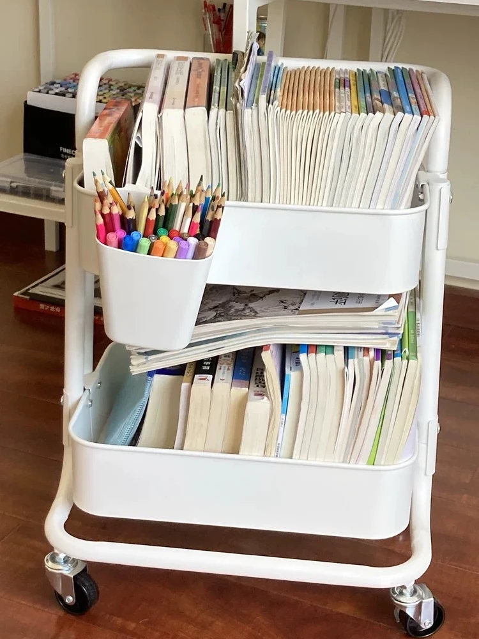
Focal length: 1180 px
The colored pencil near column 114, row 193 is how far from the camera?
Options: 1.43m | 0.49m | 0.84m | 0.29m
1.43m
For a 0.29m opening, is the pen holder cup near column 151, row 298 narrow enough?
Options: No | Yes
Yes
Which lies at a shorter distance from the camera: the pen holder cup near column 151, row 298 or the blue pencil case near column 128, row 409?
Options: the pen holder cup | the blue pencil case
the pen holder cup
